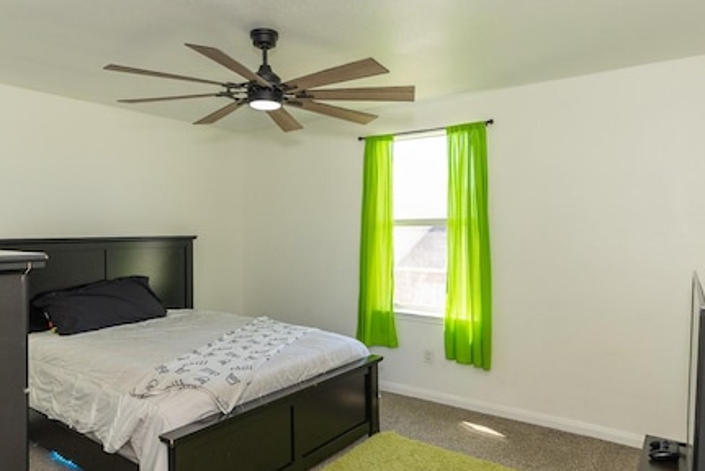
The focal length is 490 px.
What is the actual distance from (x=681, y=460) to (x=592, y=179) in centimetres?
193

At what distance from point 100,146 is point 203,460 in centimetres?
296

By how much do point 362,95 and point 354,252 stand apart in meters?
2.11

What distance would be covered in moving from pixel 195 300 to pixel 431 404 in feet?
8.24

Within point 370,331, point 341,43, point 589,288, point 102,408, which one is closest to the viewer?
point 102,408

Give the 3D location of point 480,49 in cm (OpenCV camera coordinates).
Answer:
(75, -109, 293)

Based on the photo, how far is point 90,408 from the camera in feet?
7.83

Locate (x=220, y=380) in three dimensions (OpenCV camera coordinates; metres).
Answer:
(-0.66, 0.72, 2.40)

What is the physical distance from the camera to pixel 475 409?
12.4ft

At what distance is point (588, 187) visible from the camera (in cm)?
337

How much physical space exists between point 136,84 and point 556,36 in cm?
280

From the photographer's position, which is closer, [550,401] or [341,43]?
[341,43]

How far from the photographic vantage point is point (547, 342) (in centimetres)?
352

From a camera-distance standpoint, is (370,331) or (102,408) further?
(370,331)

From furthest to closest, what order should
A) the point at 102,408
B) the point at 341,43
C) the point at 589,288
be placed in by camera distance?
the point at 589,288, the point at 341,43, the point at 102,408

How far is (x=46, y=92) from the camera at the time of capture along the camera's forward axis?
3701mm

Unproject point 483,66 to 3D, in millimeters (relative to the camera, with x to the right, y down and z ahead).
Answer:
(836, -1083, 3205)

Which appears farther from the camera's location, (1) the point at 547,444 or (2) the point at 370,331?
(2) the point at 370,331

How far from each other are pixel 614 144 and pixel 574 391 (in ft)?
5.54

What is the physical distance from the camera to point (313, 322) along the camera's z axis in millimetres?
4735

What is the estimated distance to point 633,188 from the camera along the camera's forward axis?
322 centimetres

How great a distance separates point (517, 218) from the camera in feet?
11.9

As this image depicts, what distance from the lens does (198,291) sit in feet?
16.1
